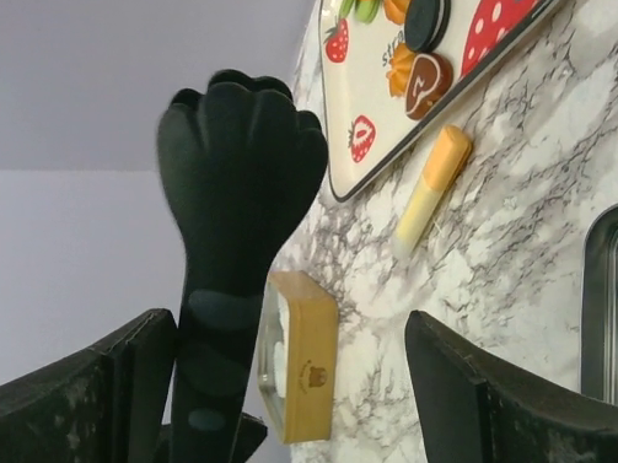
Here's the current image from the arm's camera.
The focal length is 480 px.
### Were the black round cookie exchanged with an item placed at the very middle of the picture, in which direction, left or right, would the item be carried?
Right

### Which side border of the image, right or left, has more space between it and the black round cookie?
Left

